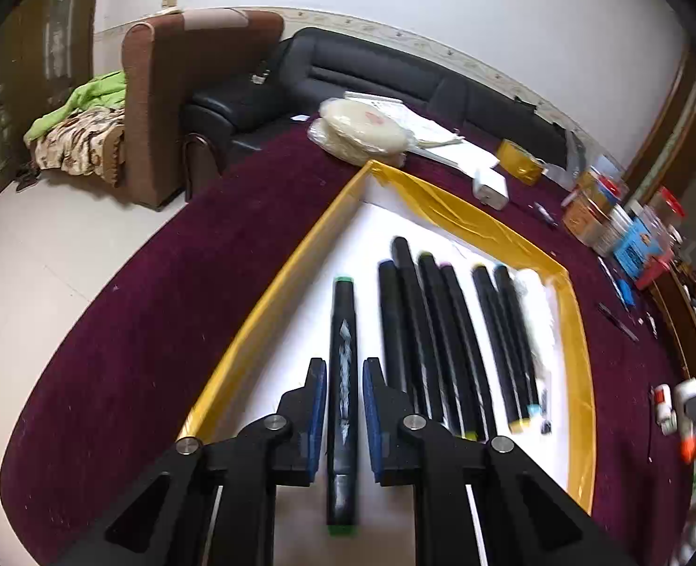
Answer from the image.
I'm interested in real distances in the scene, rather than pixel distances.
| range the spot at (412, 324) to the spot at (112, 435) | 0.183 m. |
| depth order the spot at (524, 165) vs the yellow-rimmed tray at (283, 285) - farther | The spot at (524, 165). |
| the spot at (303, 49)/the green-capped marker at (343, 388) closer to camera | The green-capped marker at (343, 388). |
